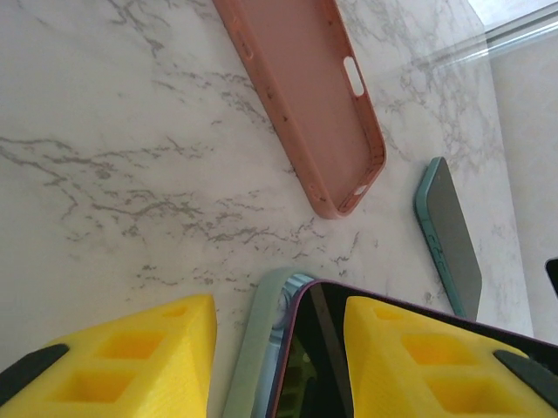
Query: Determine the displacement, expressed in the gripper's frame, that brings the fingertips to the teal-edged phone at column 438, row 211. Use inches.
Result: right: 4.6, down: 2.2, forward: 6.1
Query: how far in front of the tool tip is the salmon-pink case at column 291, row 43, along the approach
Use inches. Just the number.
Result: 4.1
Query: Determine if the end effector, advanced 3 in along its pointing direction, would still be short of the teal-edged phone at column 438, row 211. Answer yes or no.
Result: yes
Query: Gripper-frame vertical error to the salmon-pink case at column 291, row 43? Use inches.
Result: up: 2.4
